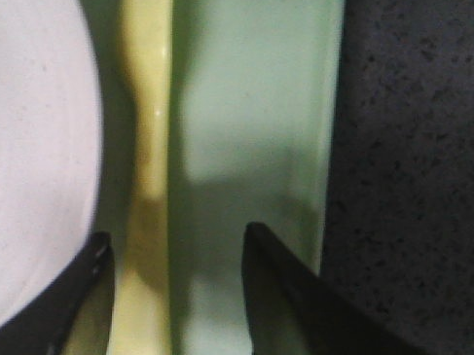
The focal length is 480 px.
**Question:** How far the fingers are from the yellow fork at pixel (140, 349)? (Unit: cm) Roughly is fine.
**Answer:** 4

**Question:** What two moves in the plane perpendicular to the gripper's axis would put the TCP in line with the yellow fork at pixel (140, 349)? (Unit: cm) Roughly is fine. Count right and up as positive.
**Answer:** -1, -4

